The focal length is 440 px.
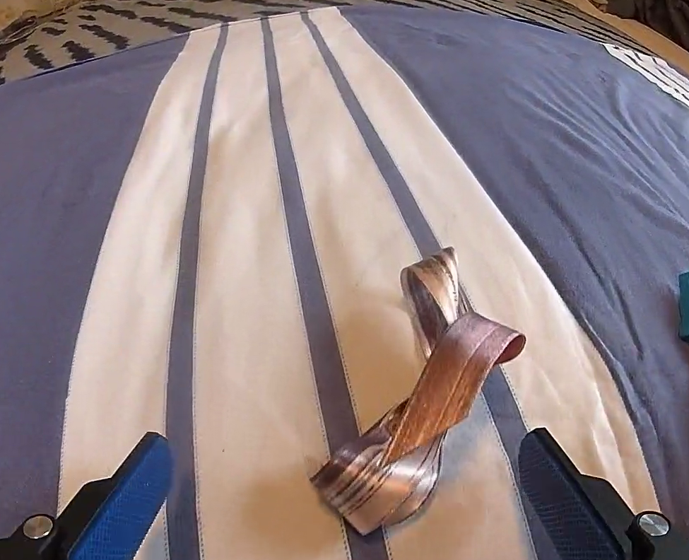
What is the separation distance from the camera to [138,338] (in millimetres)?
157

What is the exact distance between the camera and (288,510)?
0.372ft

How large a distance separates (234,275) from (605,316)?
0.159 meters

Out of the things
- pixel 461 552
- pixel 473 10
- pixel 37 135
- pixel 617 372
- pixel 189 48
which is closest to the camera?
pixel 461 552

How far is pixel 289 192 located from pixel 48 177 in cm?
18.1

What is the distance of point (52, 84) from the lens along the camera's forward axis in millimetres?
403

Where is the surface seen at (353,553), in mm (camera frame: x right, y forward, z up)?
(2, 104, -76)

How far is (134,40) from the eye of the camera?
53.9 centimetres

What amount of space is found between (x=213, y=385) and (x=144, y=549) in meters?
0.062

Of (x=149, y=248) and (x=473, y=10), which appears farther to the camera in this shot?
(x=473, y=10)

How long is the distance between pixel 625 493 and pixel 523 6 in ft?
3.310

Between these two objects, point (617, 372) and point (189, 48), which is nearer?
point (617, 372)

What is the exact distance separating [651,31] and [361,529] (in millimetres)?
1374

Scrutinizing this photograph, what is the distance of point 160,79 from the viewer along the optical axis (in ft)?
1.167

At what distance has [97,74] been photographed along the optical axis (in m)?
0.399

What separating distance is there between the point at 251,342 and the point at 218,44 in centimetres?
41.2

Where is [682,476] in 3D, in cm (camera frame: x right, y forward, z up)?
(12.4, 11.1, -6.9)

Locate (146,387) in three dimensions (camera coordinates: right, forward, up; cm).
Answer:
(-7.1, 14.2, -3.8)

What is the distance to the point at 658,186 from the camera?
0.816ft

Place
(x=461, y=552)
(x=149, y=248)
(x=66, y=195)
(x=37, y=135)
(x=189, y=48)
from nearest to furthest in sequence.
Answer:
(x=461, y=552) < (x=149, y=248) < (x=66, y=195) < (x=37, y=135) < (x=189, y=48)

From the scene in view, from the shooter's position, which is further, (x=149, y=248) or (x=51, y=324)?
(x=149, y=248)

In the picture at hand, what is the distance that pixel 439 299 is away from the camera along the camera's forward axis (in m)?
0.137

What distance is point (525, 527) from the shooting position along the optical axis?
10.6 cm
